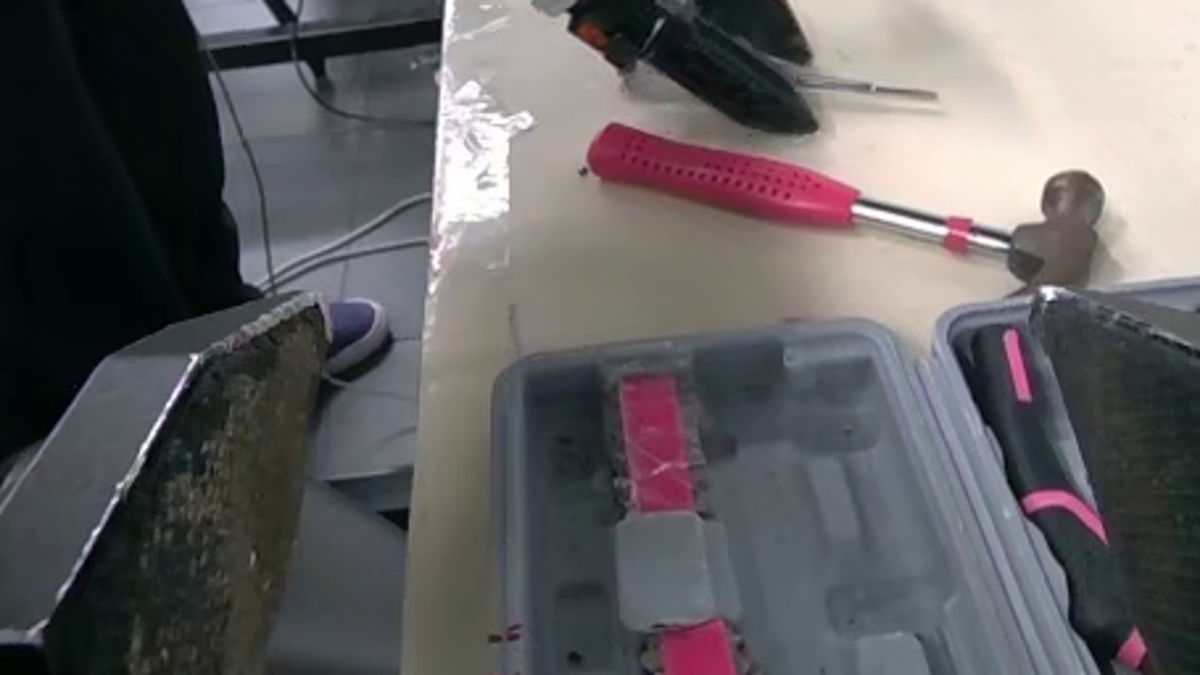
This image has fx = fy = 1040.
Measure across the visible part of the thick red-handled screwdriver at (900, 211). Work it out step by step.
Physical size ≈ 16.7 cm
Endpoints: (602, 179), (1092, 232)
Apparent size = √((1092 − 602)² + (232 − 179)²) = 493 px
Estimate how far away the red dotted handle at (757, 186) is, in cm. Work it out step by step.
Physical size ≈ 9.7 cm
Endpoints: (592, 148), (849, 208)
Apparent size = √((849 − 592)² + (208 − 148)²) = 264 px
Depth = focal length × physical size / apparent size = 1040 × 9.7 / 264 = 38.2 cm
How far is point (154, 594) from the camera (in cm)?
6.4
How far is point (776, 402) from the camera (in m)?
0.29
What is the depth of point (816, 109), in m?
0.41
